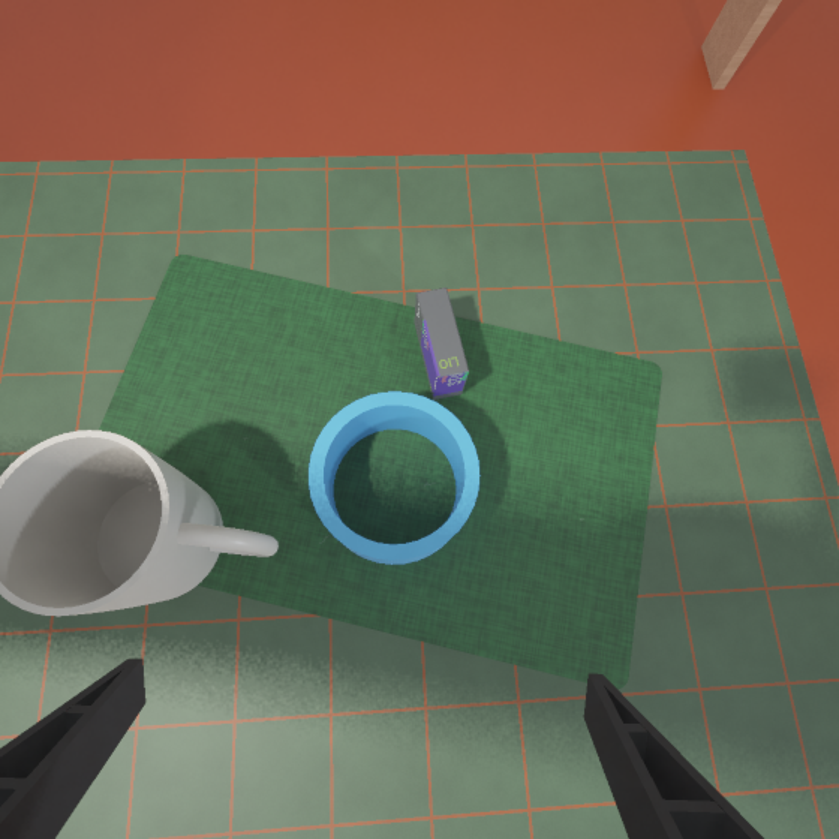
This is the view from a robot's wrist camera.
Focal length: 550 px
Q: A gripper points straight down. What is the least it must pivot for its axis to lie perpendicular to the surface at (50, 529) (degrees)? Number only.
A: 88
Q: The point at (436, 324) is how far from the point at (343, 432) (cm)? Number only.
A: 8.5
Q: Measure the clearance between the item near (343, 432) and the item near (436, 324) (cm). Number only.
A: 1.7
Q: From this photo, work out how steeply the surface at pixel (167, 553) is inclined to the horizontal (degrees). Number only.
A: 89
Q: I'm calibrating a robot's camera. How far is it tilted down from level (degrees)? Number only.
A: 73
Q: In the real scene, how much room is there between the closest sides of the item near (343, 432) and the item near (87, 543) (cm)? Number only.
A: 2.4
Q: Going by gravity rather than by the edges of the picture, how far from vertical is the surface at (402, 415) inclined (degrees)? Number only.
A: 0
